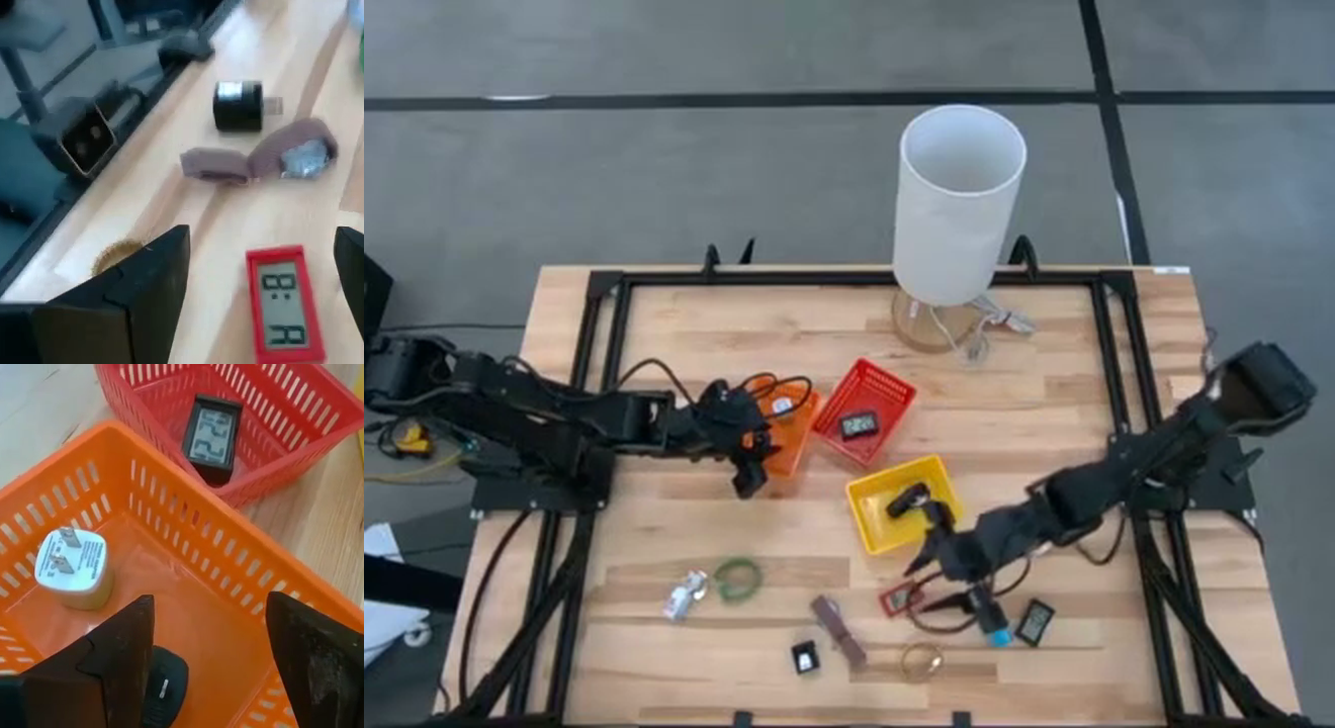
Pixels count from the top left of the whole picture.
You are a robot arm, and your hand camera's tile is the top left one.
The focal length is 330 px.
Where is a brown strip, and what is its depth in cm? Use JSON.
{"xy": [256, 160], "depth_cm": 24.0}
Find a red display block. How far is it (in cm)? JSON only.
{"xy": [277, 301], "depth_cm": 17.7}
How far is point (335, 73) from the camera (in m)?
0.310
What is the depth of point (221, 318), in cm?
18.6
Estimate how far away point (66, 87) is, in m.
1.709
